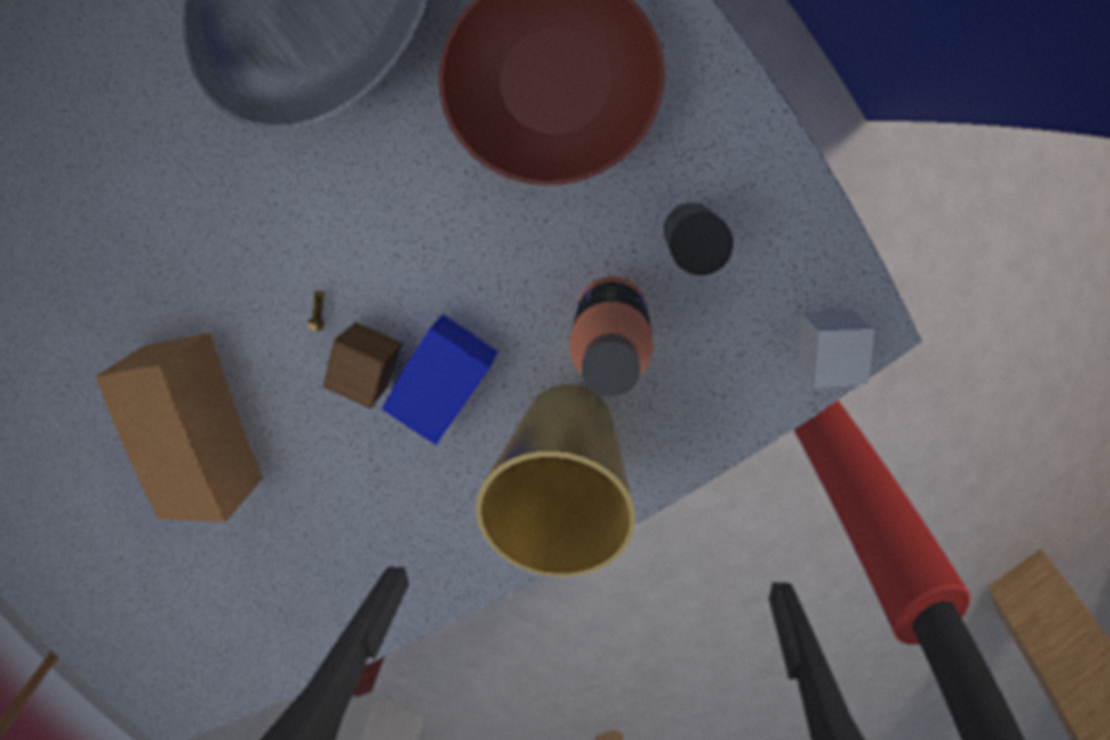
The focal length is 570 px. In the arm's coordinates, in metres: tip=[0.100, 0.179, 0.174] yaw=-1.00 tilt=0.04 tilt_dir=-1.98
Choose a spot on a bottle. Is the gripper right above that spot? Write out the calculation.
Bottle: at (611, 335)
Where the gripper would land: (600, 370)
Gap right in the picture ≈ 0.005 m
Gap up in the picture ≈ 0.015 m
Picture right, in the arm's axes = (cos(yaw), sin(yaw)) = (cos(-1.00), sin(-1.00)) = (0.540, -0.841)
Picture up, in the arm's axes = (-sin(yaw), cos(yaw)) = (0.841, 0.540)
Move = gap right * picture right + gap up * picture up = 0.005 * (0.540, -0.841) + 0.015 * (0.841, 0.540) = (0.015, 0.004) m
Target = tip + move = (0.100, 0.179) + (0.015, 0.004) = (0.115, 0.183) m
Length of the move = sqrt(0.015^2 + 0.004^2) = 0.016 m
Lined up (within 0.02 m)? 0.016 < 0.02, so yes
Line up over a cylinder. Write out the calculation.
Cylinder: at (698, 238)
Where the gripper would land: (600, 370)
Gap right in the picture ≈ 0.054 m
Gap up in the picture ≈ 0.058 m
Picture right, in the arm's axes = (cos(yaw), sin(yaw)) = (cos(-1.00), sin(-1.00)) = (0.540, -0.841)
Picture up, in the arm's axes = (-sin(yaw), cos(yaw)) = (0.841, 0.540)
Move = gap right * picture right + gap up * picture up = 0.054 * (0.540, -0.841) + 0.058 * (0.841, 0.540) = (0.078, -0.014) m
Target = tip + move = (0.100, 0.179) + (0.078, -0.014) = (0.178, 0.165) m
Length of the move = sqrt(0.078^2 + (-0.014)^2) = 0.079 m
Lined up to begin with (within 0.02 m)? 0.079 >= 0.02, so no
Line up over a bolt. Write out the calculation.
Bolt: at (316, 312)
Where the gripper would land: (600, 370)
Gap right in the picture ≈ -0.206 m
Gap up in the picture ≈ 0.003 m
Picture right, in the arm's axes = (cos(yaw), sin(yaw)) = (cos(-1.00), sin(-1.00)) = (0.540, -0.841)
Picture up, in the arm's axes = (-sin(yaw), cos(yaw)) = (0.841, 0.540)
Move = gap right * picture right + gap up * picture up = -0.206 * (0.540, -0.841) + 0.003 * (0.841, 0.540) = (-0.109, 0.175) m
Target = tip + move = (0.100, 0.179) + (-0.109, 0.175) = (-0.009, 0.354) m
Length of the move = sqrt((-0.109)^2 + 0.175^2) = 0.206 m
Lined up to begin with (within 0.02 m)? 0.206 >= 0.02, so no
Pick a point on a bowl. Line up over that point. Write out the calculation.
Bowl: at (552, 77)
Where the gripper would land: (600, 370)
Gap right in the picture ≈ -0.032 m
Gap up in the picture ≈ 0.151 m
Picture right, in the arm's axes = (cos(yaw), sin(yaw)) = (cos(-1.00), sin(-1.00)) = (0.540, -0.841)
Picture up, in the arm's axes = (-sin(yaw), cos(yaw)) = (0.841, 0.540)
Move = gap right * picture right + gap up * picture up = -0.032 * (0.540, -0.841) + 0.151 * (0.841, 0.540) = (0.110, 0.108) m
Target = tip + move = (0.100, 0.179) + (0.110, 0.108) = (0.210, 0.287) m
Length of the move = sqrt(0.110^2 + 0.108^2) = 0.154 m
Lined up to begin with (within 0.02 m)? 0.154 >= 0.02, so no
